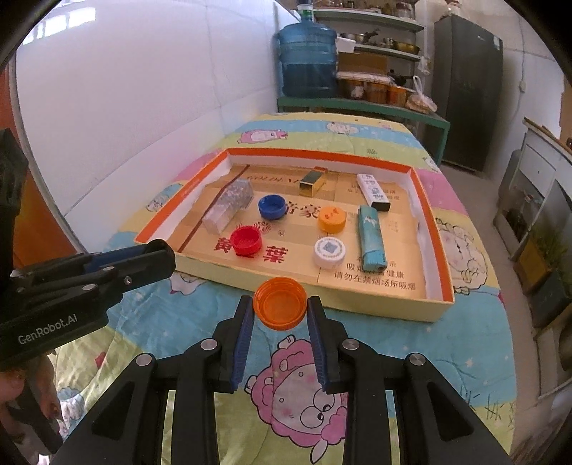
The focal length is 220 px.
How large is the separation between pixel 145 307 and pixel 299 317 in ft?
0.505

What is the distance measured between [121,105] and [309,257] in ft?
1.121

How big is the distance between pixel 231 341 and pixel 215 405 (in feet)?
0.282

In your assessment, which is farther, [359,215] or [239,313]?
[359,215]

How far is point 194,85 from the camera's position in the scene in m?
0.350

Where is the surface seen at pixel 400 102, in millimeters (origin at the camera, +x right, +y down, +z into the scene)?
(544, -659, 753)

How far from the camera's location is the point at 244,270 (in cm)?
16.2

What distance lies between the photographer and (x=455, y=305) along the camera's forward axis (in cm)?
15.4

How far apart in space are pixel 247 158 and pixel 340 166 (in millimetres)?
150

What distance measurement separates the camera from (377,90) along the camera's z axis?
751 millimetres

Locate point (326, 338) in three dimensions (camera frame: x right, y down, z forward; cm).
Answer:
(1.8, 3.9, 8.4)

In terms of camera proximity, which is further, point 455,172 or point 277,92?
point 455,172

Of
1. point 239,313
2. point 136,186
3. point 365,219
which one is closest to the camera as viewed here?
point 239,313

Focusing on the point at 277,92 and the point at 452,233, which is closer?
the point at 452,233

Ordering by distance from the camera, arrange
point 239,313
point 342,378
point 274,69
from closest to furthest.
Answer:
point 342,378
point 239,313
point 274,69

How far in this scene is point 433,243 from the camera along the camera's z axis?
18.1cm

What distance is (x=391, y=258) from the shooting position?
19.7 centimetres

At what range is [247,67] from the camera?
0.530 m

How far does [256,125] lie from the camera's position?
0.554m

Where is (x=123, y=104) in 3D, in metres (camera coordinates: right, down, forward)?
(-0.238, -0.209, 0.215)

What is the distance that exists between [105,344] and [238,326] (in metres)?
0.170

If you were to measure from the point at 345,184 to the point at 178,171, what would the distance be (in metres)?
0.308

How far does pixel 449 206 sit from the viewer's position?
256mm
